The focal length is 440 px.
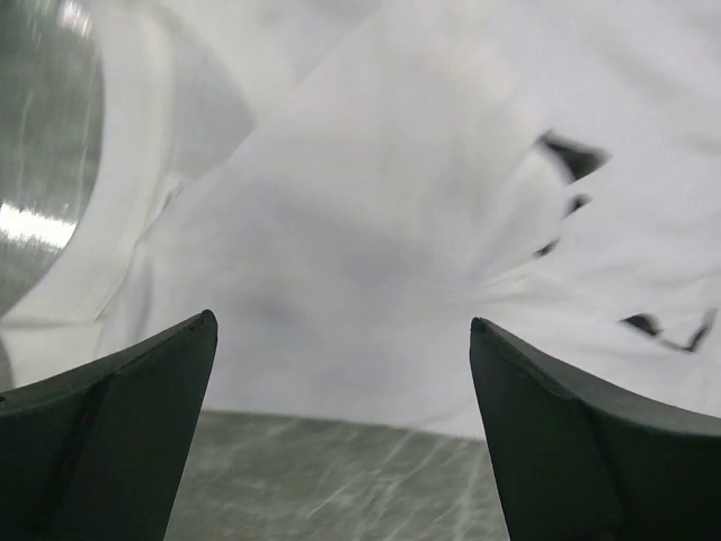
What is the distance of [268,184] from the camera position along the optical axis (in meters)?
0.226

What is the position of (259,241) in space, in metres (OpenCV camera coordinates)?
(-0.052, -0.017, 0.233)

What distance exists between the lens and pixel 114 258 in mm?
212

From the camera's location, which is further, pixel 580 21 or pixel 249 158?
pixel 580 21

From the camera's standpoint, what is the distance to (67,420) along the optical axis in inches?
2.95

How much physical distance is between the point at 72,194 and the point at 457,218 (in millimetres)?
203

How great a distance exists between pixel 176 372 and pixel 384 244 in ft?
0.523

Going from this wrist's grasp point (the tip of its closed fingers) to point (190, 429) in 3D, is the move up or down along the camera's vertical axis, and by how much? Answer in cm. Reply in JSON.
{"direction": "down", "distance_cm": 2.9}

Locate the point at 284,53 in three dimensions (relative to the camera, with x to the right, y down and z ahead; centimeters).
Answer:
(-3.6, -10.6, 21.2)

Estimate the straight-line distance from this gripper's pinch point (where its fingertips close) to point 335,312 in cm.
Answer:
11.1

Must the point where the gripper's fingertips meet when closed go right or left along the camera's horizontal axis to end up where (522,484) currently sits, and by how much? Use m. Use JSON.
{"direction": "right", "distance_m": 0.043}

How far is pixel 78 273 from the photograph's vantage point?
208 millimetres

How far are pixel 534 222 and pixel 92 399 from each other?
0.887 feet

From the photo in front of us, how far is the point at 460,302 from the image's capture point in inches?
11.28

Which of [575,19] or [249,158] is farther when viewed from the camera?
[575,19]

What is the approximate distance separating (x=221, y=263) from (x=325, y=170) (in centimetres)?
7.3

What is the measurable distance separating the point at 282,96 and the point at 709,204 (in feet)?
1.104

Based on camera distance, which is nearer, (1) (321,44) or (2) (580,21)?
(1) (321,44)

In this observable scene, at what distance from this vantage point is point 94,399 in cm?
8.2

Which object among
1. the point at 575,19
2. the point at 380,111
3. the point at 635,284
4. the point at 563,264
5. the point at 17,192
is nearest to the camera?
the point at 17,192

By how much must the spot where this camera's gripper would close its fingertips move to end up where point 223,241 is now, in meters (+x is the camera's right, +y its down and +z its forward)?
(-0.064, -0.034, 0.078)

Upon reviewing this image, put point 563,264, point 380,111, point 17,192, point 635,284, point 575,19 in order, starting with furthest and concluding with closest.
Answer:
point 635,284 > point 563,264 > point 575,19 > point 380,111 > point 17,192

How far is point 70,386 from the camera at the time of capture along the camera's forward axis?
85 mm

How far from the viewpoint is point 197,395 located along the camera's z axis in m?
0.134

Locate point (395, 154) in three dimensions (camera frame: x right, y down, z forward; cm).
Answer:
(2.1, -6.6, 24.5)

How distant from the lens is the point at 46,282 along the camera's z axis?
205mm

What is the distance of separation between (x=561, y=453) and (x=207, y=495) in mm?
248
